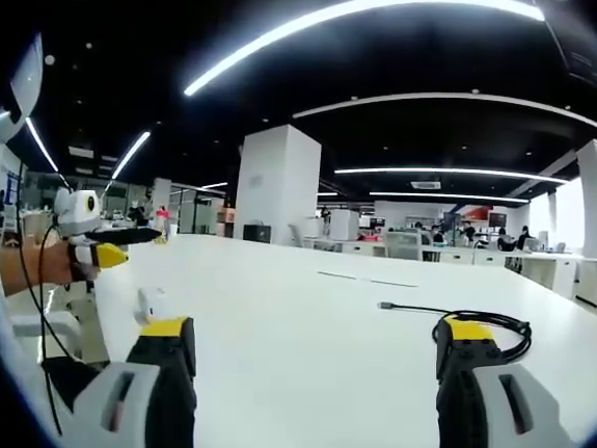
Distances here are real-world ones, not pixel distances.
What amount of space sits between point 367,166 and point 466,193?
288.9 cm

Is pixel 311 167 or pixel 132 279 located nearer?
pixel 132 279

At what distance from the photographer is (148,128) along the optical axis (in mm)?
3394

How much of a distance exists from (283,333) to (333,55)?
2.645 m

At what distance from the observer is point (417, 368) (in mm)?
158

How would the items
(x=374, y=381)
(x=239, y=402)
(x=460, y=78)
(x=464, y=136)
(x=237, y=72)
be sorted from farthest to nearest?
(x=464, y=136), (x=237, y=72), (x=460, y=78), (x=374, y=381), (x=239, y=402)

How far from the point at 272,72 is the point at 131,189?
17.322 feet

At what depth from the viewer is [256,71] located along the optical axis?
7.442 ft

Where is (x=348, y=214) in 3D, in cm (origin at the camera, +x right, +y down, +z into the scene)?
(63.6, -12.1, 275.7)

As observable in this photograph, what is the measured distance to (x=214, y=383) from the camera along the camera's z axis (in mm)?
135

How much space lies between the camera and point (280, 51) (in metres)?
1.909

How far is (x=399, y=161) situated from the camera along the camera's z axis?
14.615 feet

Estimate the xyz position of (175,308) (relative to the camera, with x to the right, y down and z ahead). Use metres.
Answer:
(-0.185, 0.123, 0.273)

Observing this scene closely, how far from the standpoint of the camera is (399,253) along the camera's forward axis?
2073 millimetres

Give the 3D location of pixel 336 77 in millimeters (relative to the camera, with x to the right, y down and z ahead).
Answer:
(445, -1850, 2285)

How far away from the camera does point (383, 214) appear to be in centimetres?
541.2

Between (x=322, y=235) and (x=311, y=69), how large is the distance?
2255 mm

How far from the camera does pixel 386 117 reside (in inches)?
117.87

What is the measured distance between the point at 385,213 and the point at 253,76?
4.488 m

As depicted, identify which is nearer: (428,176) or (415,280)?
(415,280)

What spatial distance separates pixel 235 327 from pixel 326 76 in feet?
9.467

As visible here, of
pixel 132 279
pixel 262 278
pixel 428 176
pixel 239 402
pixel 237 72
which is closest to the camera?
pixel 239 402
